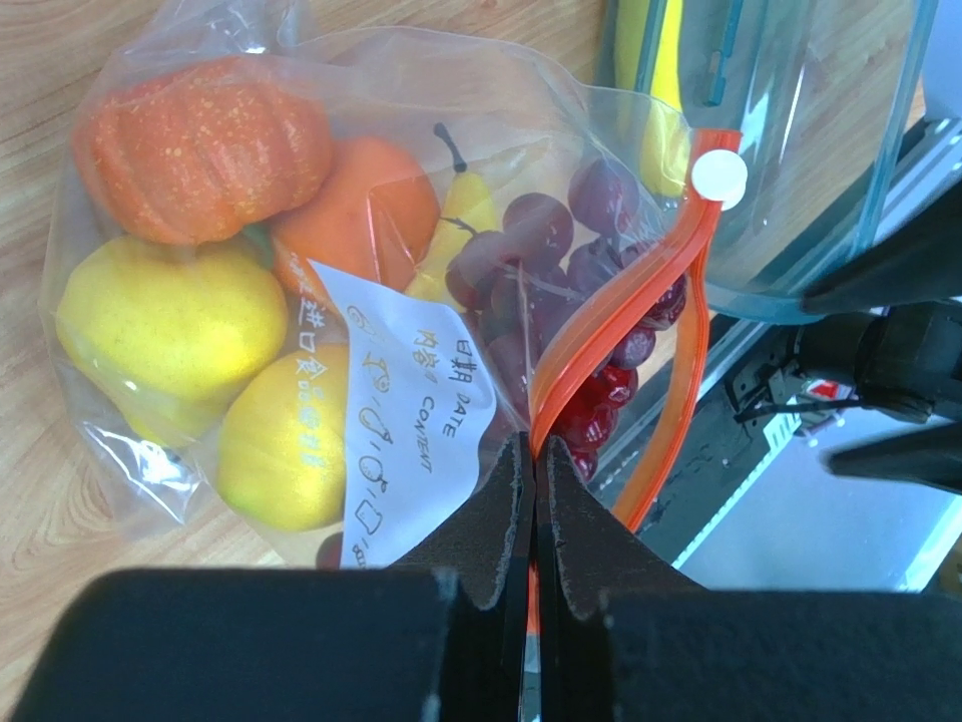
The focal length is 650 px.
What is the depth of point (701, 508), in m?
0.53
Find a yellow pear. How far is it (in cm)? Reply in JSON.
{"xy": [171, 317], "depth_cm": 23.0}
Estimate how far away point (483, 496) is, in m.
0.10
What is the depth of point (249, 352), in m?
0.24
